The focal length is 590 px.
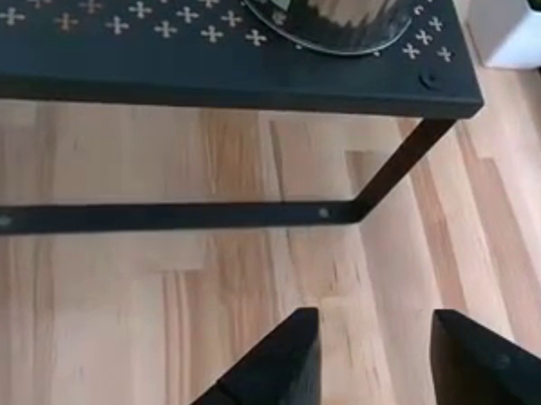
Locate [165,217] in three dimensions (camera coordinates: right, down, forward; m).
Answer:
(-0.056, 0.009, 0.328)

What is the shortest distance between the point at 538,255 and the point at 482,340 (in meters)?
0.33

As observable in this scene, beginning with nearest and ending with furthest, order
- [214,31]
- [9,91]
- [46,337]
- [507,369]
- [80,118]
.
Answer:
1. [507,369]
2. [9,91]
3. [214,31]
4. [46,337]
5. [80,118]

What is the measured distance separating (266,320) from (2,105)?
184mm

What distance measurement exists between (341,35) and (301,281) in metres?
0.15

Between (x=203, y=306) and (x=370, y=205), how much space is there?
0.11 metres

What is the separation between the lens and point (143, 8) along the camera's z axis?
0.696ft

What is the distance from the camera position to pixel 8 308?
0.29 m

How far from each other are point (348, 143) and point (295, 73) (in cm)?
16.8

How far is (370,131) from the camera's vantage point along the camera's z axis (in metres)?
0.39

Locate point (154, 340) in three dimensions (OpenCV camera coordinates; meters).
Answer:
(-0.057, 0.069, 0.298)

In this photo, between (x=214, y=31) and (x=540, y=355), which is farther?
(x=540, y=355)

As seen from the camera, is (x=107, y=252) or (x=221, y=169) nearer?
(x=107, y=252)

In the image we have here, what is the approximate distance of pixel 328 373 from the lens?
1.017 ft

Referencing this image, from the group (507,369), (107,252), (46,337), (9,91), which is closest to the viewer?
(507,369)

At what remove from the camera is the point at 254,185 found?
13.77 inches

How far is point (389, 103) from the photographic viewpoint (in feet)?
0.74

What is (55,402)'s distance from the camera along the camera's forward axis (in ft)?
0.90

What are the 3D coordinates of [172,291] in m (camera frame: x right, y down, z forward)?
(-0.050, 0.047, 0.311)

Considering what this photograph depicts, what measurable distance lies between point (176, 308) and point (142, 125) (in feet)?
0.36

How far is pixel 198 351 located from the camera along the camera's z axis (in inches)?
11.81

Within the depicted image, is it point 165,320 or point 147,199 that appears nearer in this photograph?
point 165,320

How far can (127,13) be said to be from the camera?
0.21 metres
